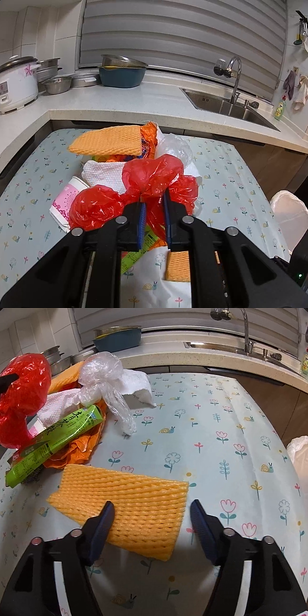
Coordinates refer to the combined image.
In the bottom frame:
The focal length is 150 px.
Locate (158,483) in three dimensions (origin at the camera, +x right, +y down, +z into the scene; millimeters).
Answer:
(4, 17, 121)

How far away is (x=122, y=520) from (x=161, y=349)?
523mm

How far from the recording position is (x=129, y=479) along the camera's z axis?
0.416 ft

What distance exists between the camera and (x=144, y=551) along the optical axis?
95 millimetres

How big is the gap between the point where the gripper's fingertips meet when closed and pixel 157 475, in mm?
35

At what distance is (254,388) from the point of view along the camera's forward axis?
1.175 ft

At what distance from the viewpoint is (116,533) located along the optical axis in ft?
0.33

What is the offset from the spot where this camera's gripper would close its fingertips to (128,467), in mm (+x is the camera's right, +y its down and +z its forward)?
(-29, -35, 34)

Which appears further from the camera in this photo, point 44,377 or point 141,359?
point 141,359

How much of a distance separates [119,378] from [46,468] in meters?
0.20

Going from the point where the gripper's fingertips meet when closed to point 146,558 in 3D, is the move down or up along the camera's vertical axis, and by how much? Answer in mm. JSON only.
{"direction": "down", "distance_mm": 36}

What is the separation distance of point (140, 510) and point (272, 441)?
195mm

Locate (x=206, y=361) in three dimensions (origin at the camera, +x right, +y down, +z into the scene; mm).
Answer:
(151, -289, 328)

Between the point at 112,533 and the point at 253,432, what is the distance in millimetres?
213

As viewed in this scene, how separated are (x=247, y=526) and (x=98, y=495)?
137 mm

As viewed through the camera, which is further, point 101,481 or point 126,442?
point 126,442

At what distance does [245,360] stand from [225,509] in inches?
17.09

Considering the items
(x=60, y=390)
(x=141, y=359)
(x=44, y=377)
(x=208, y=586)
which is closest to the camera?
(x=208, y=586)

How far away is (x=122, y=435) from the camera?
201 mm

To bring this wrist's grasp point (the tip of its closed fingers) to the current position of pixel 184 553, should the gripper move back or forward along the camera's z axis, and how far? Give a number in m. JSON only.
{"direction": "back", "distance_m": 0.031}

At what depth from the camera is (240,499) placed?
118 millimetres

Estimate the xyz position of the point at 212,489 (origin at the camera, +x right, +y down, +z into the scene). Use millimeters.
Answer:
(55, 26, 130)

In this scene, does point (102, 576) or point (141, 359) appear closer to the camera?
point (102, 576)

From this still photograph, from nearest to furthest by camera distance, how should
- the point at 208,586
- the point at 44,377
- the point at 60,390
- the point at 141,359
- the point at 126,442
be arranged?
the point at 208,586, the point at 44,377, the point at 126,442, the point at 60,390, the point at 141,359

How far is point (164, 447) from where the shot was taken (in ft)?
0.57

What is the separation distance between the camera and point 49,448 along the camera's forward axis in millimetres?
152

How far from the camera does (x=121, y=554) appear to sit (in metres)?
0.10
